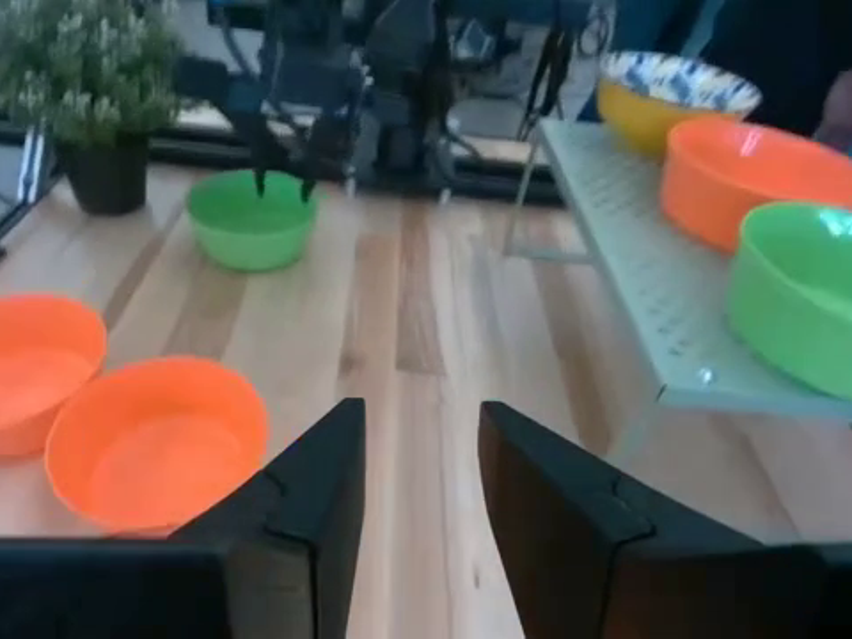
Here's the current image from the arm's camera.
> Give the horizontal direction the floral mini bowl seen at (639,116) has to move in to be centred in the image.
left
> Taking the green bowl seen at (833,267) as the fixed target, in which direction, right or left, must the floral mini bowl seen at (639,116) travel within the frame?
right
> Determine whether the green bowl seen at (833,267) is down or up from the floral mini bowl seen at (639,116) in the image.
down
